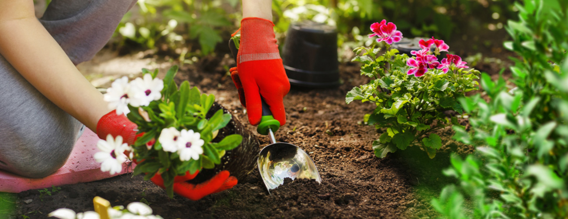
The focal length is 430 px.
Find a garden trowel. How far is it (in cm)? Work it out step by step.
Location: (278, 152)
Edges: (229, 41), (292, 179)
Apparent span = sqrt((292 - 229)**2 + (179 - 41)**2) = 152 px
True span ~ 24.7 cm
Distance = focal length * true span / apparent span = 430 * 24.7 / 152 = 69.9 cm
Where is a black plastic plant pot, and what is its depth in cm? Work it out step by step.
Location: (311, 55)
Edges: (305, 21), (317, 87)
Apparent span = sqrt((317 - 305)**2 + (87 - 21)**2) = 67 px
True span ~ 16.8 cm
Distance = focal length * true span / apparent span = 430 * 16.8 / 67 = 107.8 cm
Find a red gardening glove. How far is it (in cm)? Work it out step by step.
Location: (179, 182)
Edges: (100, 119), (215, 192)
Apparent span = sqrt((215 - 100)**2 + (192 - 119)**2) = 136 px
True span ~ 18.3 cm
Distance = focal length * true span / apparent span = 430 * 18.3 / 136 = 57.9 cm
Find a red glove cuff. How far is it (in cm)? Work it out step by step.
Location: (257, 40)
Edges: (256, 17), (258, 60)
Apparent span = sqrt((258 - 256)**2 + (60 - 17)**2) = 43 px
True span ~ 6.8 cm
Distance = focal length * true span / apparent span = 430 * 6.8 / 43 = 68.0 cm
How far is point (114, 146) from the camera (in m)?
0.502
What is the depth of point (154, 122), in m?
0.517
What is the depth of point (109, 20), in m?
0.846
